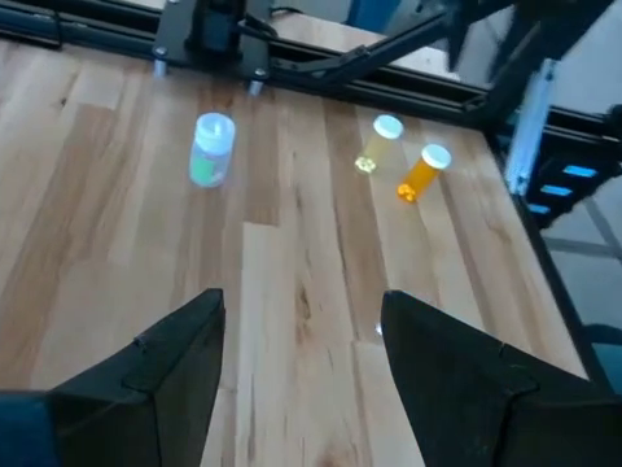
<question>When pixel columns are numbered from the right, which object has the smaller column index, the small white-capped bottle at pixel x=214, y=136 or the yellow bottle at pixel x=436, y=157?
1: the small white-capped bottle 2: the yellow bottle</question>
<answer>2: the yellow bottle</answer>
<question>Pulling the small white-capped bottle at pixel x=214, y=136 toward the side edge of the photo it's farthest from: left or right?
1: right 2: left</question>
<answer>1: right</answer>
<question>Should the operator aim the camera further right or left to frame the yellow bottle at pixel x=436, y=157 in the middle?
1: right 2: left</question>
<answer>1: right</answer>
